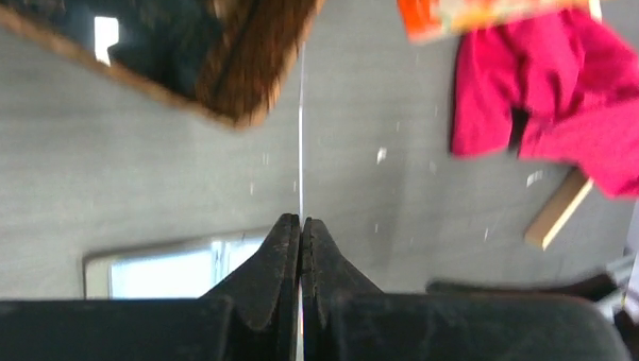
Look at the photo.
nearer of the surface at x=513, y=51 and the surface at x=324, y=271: the surface at x=324, y=271
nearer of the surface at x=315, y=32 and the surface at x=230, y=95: the surface at x=230, y=95
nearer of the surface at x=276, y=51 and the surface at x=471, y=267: the surface at x=276, y=51
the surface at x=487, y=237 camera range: 487 mm
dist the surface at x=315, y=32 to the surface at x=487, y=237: 298 mm
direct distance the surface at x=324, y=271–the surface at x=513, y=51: 365 mm
